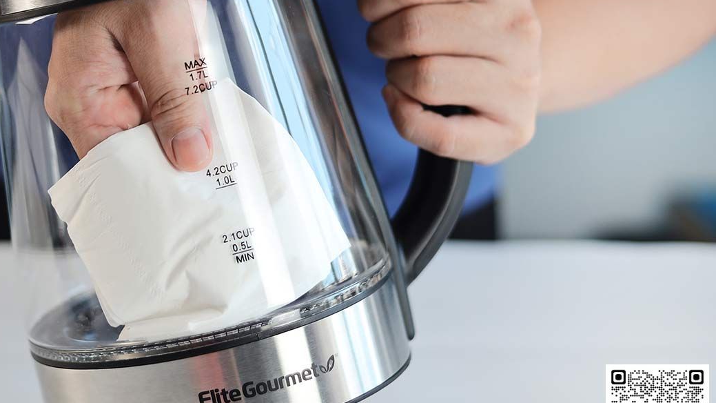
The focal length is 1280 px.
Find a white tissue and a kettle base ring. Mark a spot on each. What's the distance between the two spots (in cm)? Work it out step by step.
White tissue: at (199, 223), depth ~ 47.4 cm
Kettle base ring: at (230, 386), depth ~ 49.0 cm
Gap across the image ~ 6.4 cm
Depth gap = 49.0 - 47.4 = 1.6 cm
Distance = sqrt(gap across the image**2 + depth gap**2) = sqrt(6.4**2 + 1.6**2) = 6.6 cm
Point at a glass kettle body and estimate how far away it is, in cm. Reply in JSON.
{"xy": [273, 178], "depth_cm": 49.1}
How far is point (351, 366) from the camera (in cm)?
50.6
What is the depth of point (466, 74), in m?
0.561
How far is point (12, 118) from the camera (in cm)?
55.0
